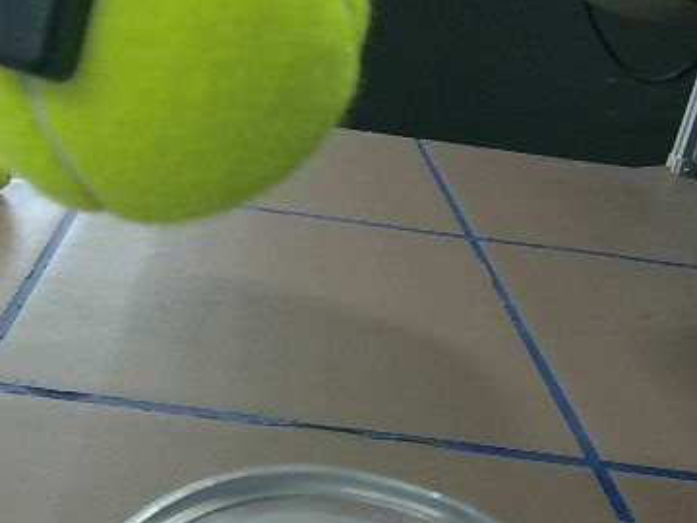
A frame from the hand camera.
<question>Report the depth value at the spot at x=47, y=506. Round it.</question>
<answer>18 in</answer>
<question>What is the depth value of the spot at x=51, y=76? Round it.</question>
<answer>5 in</answer>
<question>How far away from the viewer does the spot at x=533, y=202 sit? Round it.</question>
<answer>44 in</answer>
